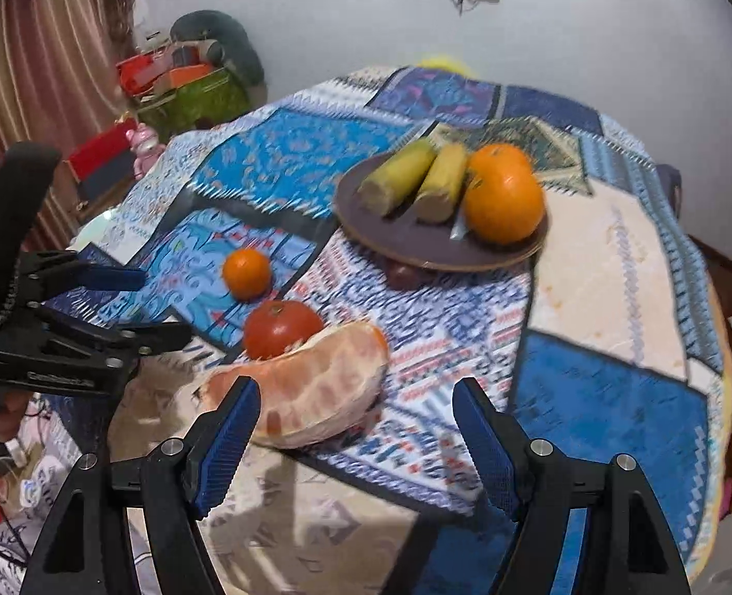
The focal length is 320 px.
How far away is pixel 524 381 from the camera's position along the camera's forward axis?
0.176m

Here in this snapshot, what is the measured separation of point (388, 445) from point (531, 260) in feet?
0.609

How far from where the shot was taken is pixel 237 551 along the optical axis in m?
0.111

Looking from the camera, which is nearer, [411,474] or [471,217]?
[411,474]

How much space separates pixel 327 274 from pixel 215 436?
6.75 inches

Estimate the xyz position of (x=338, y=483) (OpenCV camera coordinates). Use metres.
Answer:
(-0.013, 0.092, 0.139)

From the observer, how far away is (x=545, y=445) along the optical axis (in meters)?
0.070

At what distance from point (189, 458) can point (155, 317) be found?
6.93 inches

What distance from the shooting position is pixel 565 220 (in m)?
0.269

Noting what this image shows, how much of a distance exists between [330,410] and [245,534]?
82mm

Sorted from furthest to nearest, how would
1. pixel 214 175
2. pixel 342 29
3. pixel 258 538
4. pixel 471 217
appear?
pixel 342 29 > pixel 214 175 > pixel 471 217 > pixel 258 538

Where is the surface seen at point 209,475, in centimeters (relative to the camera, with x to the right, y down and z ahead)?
(-4.0, 4.6, 6.6)

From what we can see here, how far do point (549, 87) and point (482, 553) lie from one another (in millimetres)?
1462

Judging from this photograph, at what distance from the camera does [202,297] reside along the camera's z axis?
22.2cm

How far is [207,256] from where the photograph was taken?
0.806 ft

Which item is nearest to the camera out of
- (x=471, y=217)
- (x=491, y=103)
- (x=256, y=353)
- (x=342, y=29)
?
(x=256, y=353)

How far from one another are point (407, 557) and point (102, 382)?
16.4cm

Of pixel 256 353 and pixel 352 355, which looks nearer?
pixel 352 355

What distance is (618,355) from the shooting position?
178 mm

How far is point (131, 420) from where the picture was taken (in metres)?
0.158

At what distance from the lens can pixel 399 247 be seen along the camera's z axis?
0.782 feet

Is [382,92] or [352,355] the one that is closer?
[352,355]

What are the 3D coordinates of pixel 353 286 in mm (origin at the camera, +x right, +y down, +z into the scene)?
(-9, -8, 228)
